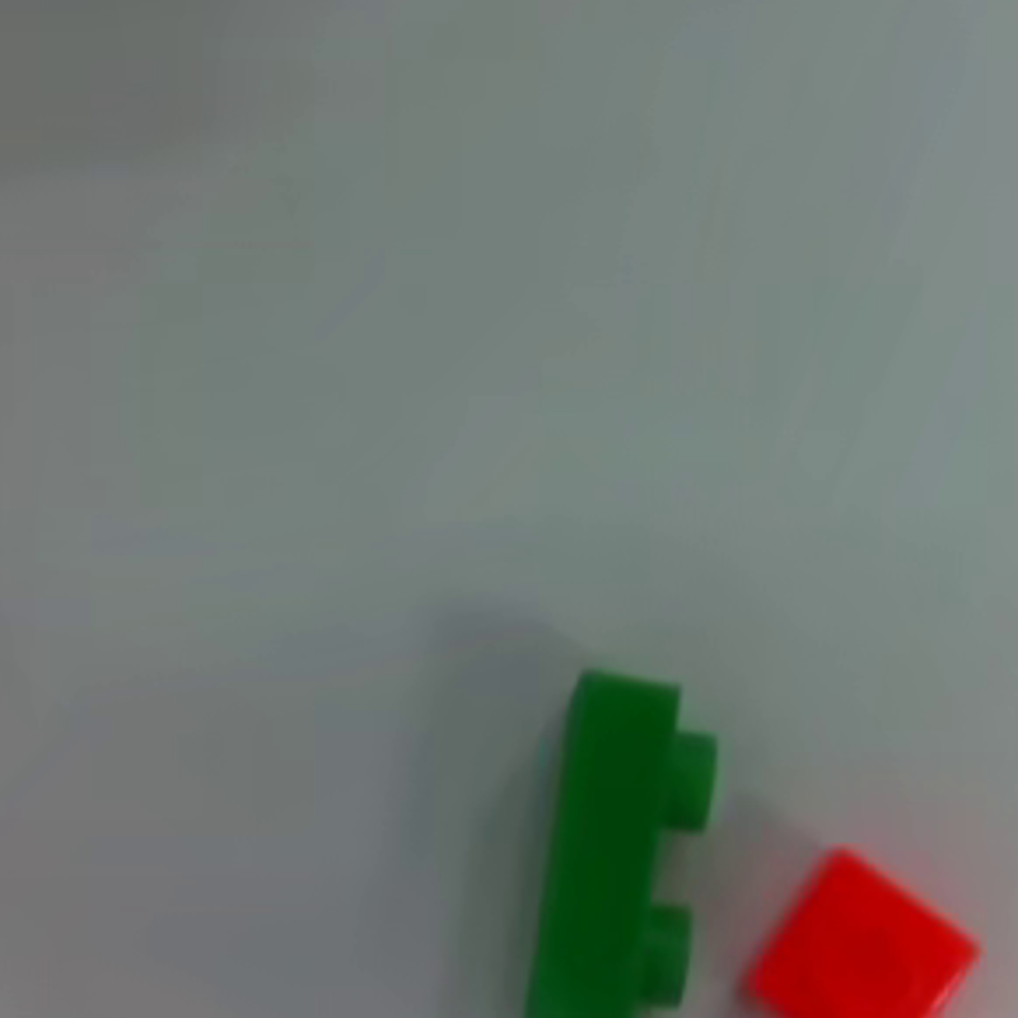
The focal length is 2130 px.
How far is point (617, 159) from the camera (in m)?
0.21
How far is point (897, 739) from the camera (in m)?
0.20
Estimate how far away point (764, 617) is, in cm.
20.6
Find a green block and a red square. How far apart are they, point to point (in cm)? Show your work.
Green block: at (634, 774), depth ≈ 19.0 cm
Red square: at (862, 967), depth ≈ 19.2 cm
Difference in the image plane ≈ 2.7 cm
Depth difference = 19.2 − 19.0 = 0.2 cm
Total distance = √(difference in the image plane² + depth difference²) = √(2.7² + 0.2²) = 2.7 cm
